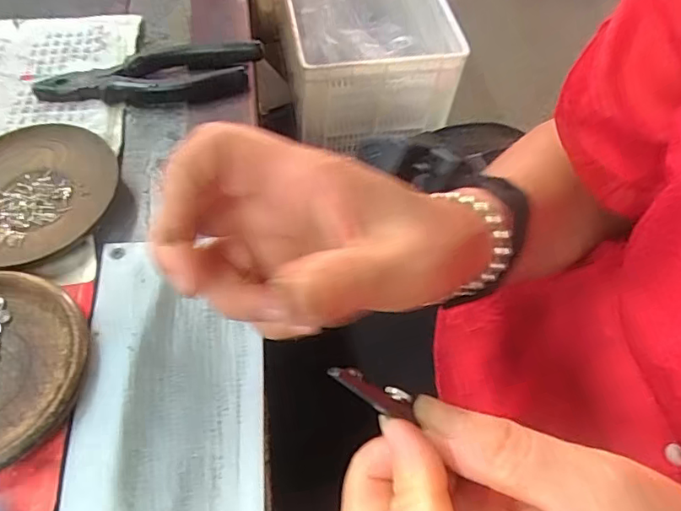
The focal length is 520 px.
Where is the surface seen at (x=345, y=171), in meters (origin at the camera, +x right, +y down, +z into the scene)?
(0.001, -0.029, 0.187)

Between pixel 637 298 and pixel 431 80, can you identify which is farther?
pixel 431 80

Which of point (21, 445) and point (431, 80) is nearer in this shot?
point (21, 445)

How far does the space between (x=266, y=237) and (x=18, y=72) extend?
34.0cm

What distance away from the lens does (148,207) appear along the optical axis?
1.089 feet

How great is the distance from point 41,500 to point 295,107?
1.13m

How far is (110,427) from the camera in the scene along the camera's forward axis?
0.24 meters

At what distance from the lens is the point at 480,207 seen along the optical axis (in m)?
0.24

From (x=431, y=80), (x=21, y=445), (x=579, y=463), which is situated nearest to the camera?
(x=579, y=463)

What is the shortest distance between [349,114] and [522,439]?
43.31 inches

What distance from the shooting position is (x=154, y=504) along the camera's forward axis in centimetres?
21.9

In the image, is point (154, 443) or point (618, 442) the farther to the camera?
point (618, 442)

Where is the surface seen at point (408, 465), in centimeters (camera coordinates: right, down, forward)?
(2.0, 6.3, 15.4)

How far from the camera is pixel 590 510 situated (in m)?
0.15

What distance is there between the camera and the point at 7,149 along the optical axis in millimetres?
340

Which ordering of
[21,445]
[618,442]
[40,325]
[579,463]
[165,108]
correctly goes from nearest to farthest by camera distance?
[579,463], [21,445], [40,325], [618,442], [165,108]

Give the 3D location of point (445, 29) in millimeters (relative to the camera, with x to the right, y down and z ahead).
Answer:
(209, -467, 1161)

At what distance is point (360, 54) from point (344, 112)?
0.410ft

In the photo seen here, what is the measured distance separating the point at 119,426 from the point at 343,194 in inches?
6.27

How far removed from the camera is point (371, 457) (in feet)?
0.58

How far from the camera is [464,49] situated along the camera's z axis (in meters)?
1.13

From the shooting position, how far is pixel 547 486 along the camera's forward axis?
0.524ft

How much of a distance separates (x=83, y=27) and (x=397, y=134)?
3.019 feet
